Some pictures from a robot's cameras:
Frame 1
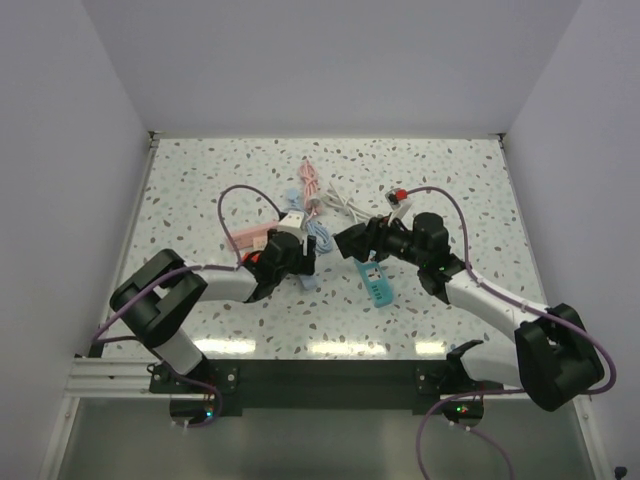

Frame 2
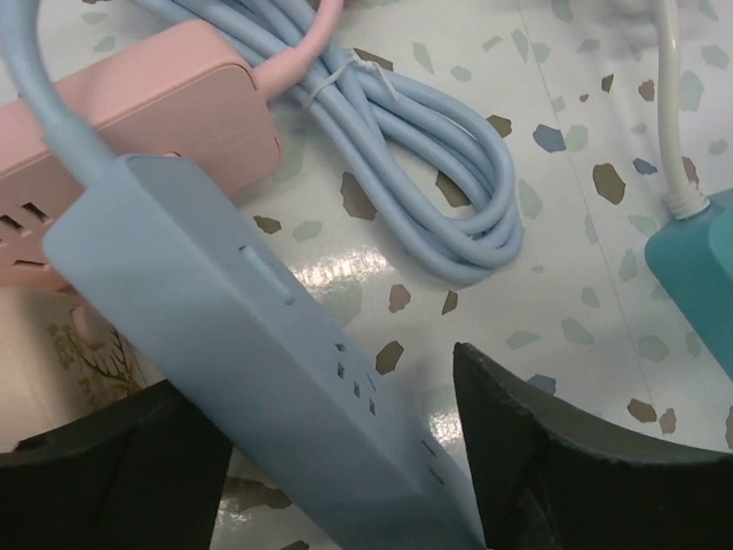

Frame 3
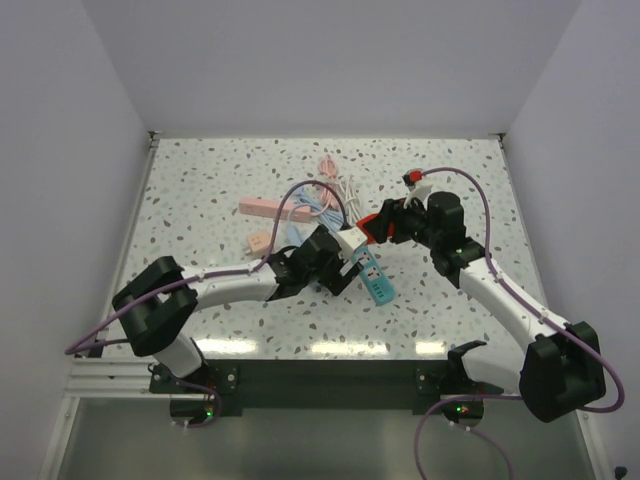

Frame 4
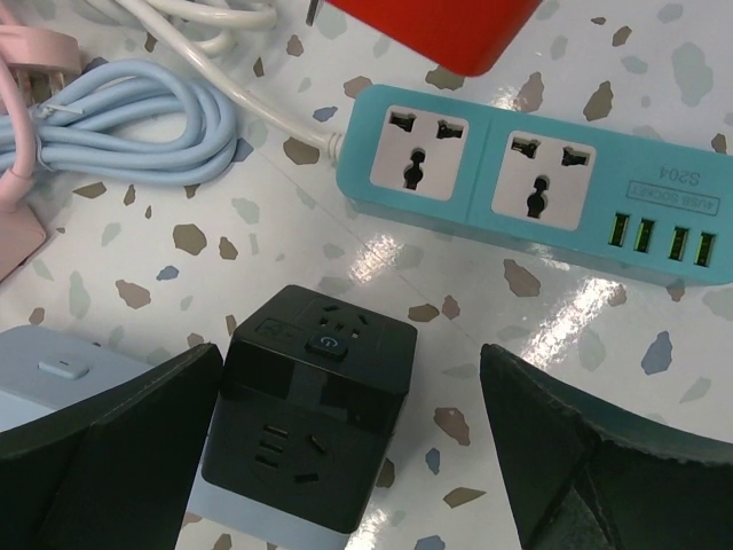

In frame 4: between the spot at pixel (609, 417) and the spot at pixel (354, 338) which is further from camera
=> spot at pixel (354, 338)
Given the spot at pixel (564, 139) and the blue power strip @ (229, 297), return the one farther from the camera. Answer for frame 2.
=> spot at pixel (564, 139)
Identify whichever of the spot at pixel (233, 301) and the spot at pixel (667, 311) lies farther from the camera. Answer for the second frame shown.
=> spot at pixel (667, 311)
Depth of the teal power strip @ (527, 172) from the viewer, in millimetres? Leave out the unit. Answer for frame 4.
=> 173
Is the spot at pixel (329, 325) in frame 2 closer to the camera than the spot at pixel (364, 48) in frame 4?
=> yes
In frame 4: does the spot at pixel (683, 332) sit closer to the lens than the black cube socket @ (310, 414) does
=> no
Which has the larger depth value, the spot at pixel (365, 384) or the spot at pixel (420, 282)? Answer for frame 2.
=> spot at pixel (420, 282)
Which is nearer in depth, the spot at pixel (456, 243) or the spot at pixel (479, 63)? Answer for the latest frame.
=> spot at pixel (479, 63)
